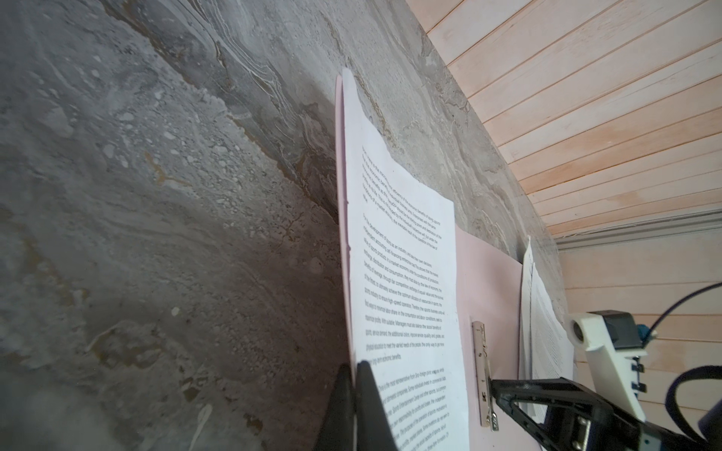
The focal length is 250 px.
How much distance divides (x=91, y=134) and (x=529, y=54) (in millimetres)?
554

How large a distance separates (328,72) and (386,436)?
227 mm

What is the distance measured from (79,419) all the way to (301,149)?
0.155 m

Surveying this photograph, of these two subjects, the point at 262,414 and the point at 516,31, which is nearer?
the point at 262,414

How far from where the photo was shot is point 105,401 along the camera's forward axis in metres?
0.091

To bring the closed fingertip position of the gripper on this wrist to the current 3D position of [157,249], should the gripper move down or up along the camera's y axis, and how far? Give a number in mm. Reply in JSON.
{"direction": "up", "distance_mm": 44}

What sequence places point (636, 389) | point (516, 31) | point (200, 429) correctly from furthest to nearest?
point (516, 31), point (636, 389), point (200, 429)

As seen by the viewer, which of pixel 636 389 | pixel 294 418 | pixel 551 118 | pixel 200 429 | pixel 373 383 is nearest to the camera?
pixel 373 383

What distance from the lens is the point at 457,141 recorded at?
37.7cm

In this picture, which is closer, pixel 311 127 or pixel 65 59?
pixel 65 59

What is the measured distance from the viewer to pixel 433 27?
401 millimetres

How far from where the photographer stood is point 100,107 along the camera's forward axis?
10.6cm

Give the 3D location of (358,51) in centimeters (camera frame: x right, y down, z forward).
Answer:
(0.5, -16.4, 24.5)

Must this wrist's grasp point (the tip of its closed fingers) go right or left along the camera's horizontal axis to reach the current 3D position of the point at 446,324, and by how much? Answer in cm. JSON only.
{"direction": "right", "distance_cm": 9.1}

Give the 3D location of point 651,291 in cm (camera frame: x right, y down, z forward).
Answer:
(78.1, 14.4, 66.1)

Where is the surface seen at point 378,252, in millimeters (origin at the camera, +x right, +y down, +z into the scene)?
(17, 13, 174)

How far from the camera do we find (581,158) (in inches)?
22.07

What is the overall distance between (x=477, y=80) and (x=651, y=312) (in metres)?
0.730

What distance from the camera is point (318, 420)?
14.4 centimetres

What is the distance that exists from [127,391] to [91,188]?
0.245 ft

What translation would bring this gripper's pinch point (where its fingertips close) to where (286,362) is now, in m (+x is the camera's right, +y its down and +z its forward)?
(-0.036, 0.016, 0.044)

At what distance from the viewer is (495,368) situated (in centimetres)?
30.8

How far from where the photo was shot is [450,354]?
239mm

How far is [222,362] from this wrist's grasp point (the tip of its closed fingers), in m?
0.065

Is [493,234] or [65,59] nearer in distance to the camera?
[65,59]

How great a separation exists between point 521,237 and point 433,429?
0.452 metres

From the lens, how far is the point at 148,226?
10.9 centimetres
